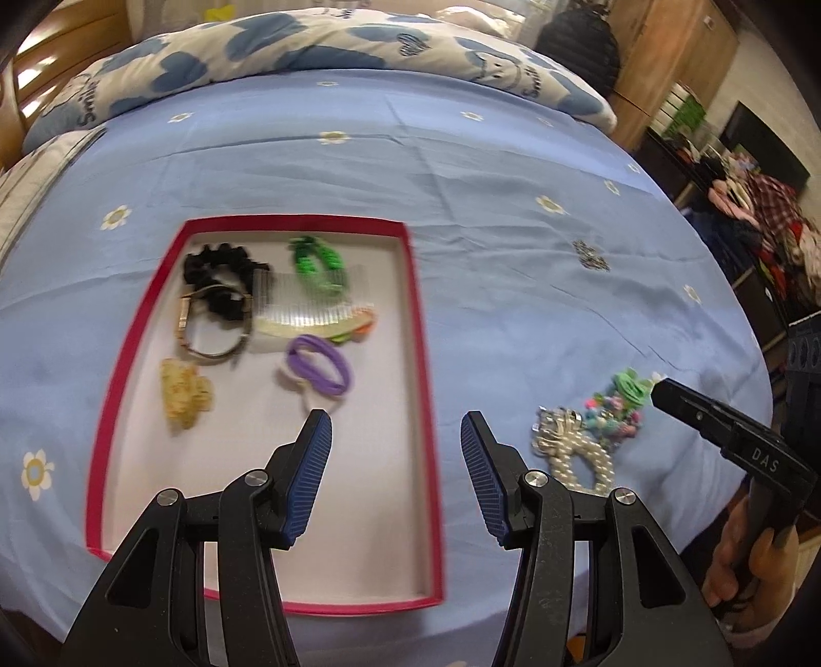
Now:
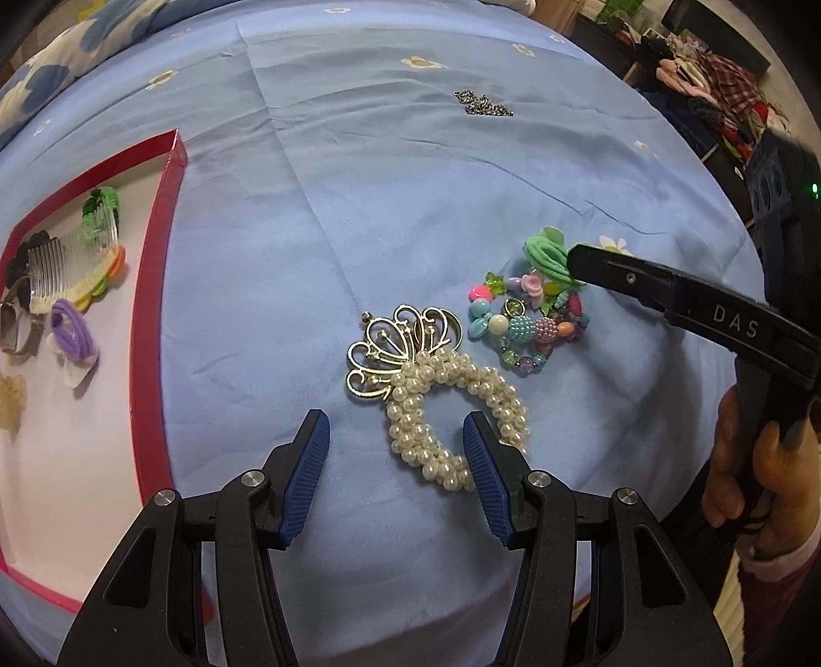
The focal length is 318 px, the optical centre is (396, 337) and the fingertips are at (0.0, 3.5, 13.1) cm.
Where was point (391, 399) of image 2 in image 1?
[554, 456]
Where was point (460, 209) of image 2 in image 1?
[583, 347]
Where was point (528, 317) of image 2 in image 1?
[614, 420]
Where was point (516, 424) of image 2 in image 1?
[606, 484]
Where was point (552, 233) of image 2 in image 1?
[631, 372]
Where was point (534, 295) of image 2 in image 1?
[617, 409]
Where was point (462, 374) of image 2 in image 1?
[586, 448]
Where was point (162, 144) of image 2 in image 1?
[386, 229]
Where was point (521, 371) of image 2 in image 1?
[606, 451]
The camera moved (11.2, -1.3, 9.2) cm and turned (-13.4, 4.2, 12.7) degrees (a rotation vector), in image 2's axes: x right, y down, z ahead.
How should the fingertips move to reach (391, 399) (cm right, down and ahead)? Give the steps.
In image 1: (554, 456)
Lens distortion: too large to triangulate
Estimated depth ≈ 12.6 cm
Right of the camera = (x − centre x) × depth / focal length = (391 − 396) × 12.6 / 318 = -0.2 cm
Down from the camera = (y − centre y) × depth / focal length = (399 − 337) × 12.6 / 318 = 2.5 cm
From the fingertips = (right, down, depth) − fingertips = (-0.2, 2.5, 12.6) − (0.0, 3.5, 13.1) = (-0.2, -1.0, -0.5) cm
Is that point where the fingertips would close? maybe
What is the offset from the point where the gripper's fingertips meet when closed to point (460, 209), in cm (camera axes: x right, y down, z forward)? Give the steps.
In image 1: (583, 347)
Lens distortion: too large to triangulate
Estimated depth ≈ 17.7 cm
Right of the camera ≈ 3.8 cm
Down from the camera ≈ -7.7 cm
From the fingertips = (right, down, depth) − fingertips = (3.8, -7.7, 17.7) − (0.0, 3.5, 13.1) = (3.8, -11.2, 4.6) cm
Is that point where the fingertips would close? no
